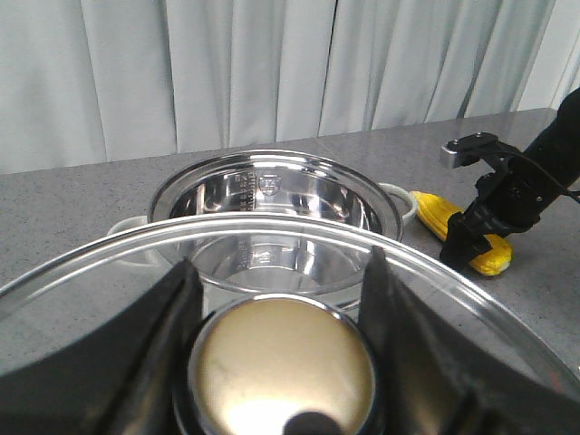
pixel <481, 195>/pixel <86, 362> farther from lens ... pixel <481, 195>
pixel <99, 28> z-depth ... 62 cm
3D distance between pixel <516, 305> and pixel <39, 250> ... 57 cm
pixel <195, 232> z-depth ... 19 cm
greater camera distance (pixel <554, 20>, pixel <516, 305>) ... pixel <554, 20>
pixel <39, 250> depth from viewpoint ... 55 cm
